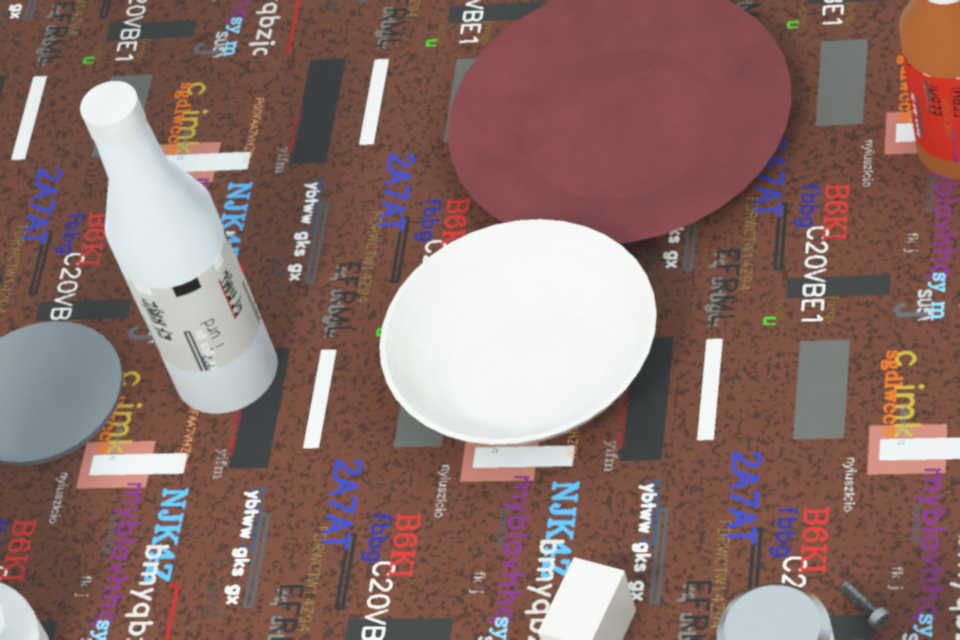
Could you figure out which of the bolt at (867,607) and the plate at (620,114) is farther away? The plate.
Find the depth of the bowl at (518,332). Approx. 1.77 m.
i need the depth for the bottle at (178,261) Approx. 1.68 m.
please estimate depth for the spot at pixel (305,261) Approx. 1.84 m.
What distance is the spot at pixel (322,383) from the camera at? Approx. 1.78 m.
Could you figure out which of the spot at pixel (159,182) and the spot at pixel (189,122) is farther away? The spot at pixel (189,122).
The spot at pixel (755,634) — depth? Approx. 1.46 m.
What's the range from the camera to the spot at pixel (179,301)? Approx. 1.70 m.
